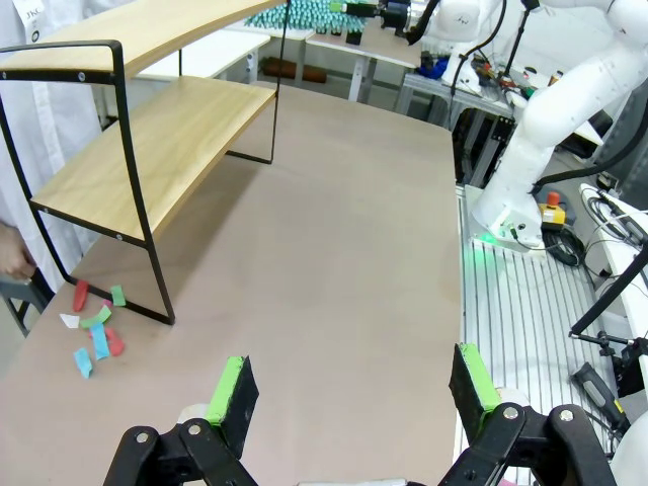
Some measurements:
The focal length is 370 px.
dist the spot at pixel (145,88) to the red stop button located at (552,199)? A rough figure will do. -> 134 cm
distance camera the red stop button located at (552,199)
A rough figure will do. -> 93 cm
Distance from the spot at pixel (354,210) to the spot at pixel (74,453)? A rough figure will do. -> 59 cm
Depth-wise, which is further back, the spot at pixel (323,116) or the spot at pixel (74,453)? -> The spot at pixel (323,116)
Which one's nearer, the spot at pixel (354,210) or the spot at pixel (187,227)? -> The spot at pixel (187,227)
